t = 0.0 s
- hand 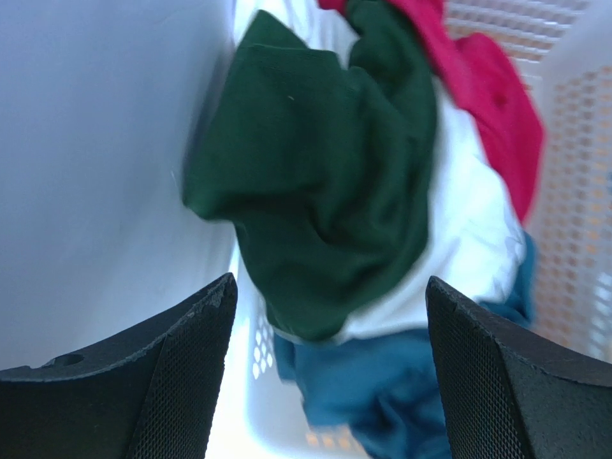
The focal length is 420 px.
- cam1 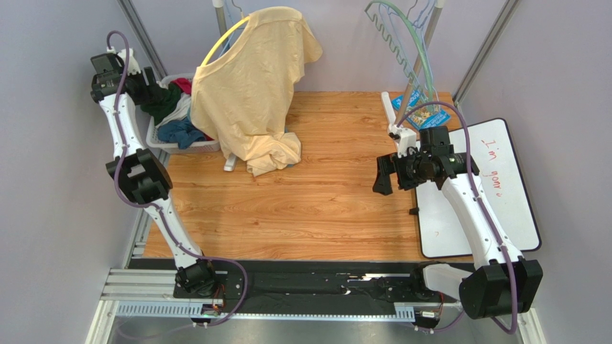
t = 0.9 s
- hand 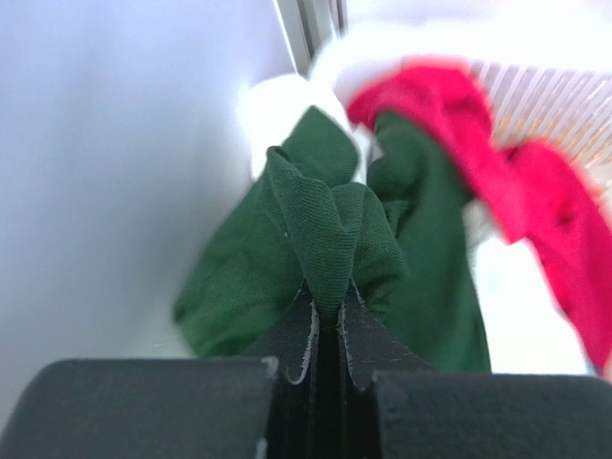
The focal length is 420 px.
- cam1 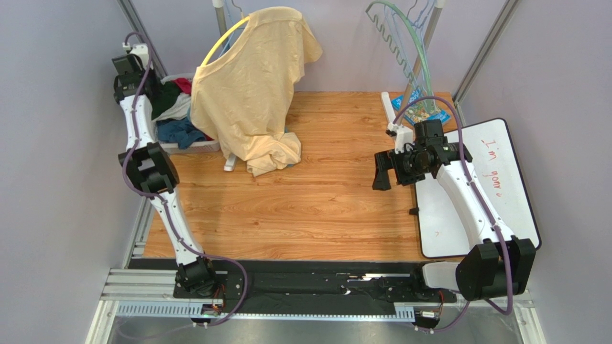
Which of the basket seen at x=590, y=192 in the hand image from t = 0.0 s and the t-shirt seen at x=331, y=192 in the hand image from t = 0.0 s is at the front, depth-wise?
the t-shirt
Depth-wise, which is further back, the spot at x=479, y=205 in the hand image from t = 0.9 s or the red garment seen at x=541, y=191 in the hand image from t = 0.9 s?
the red garment seen at x=541, y=191 in the hand image from t = 0.9 s
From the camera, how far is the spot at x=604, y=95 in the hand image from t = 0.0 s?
around 29.4 cm
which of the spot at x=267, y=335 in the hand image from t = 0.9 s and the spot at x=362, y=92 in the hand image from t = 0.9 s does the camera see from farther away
the spot at x=362, y=92 in the hand image from t = 0.9 s
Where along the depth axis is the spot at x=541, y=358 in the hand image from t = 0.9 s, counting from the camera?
around 18.3 cm
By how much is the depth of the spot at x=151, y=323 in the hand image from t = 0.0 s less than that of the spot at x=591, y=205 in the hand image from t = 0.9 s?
14.9 cm
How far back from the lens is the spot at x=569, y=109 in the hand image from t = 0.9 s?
around 25.6 cm
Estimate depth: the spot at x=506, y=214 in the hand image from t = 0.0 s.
around 24.8 cm
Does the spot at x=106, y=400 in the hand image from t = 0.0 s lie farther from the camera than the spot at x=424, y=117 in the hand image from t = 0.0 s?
no
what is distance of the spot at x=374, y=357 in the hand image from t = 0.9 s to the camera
around 7.9 cm
